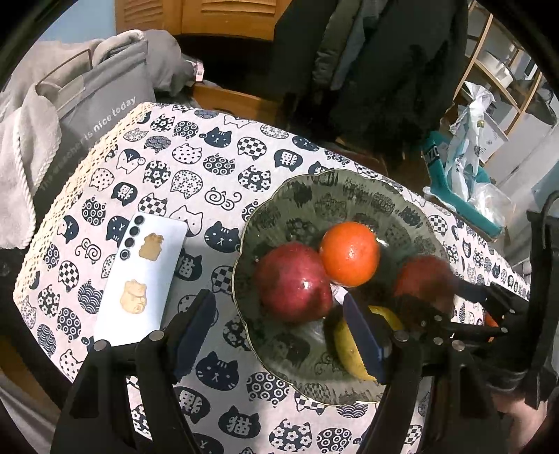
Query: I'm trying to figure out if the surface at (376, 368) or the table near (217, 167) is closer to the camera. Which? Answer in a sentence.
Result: Of the table near (217, 167) and the surface at (376, 368), the one nearer the lens is the surface at (376, 368).
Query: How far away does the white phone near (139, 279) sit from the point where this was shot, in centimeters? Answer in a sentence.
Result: The range from the camera to the white phone near (139, 279) is 18.1 centimeters.
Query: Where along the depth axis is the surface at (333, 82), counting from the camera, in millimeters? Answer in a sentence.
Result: The camera is separated from the surface at (333, 82) by 383 millimeters.
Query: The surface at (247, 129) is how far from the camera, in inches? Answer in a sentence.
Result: In camera coordinates, the surface at (247, 129) has a depth of 11.0 inches.
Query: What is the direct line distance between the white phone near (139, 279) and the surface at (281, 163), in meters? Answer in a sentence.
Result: A string stretched from the white phone near (139, 279) to the surface at (281, 163) would measure 0.222 meters.
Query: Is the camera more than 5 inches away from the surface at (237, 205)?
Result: yes
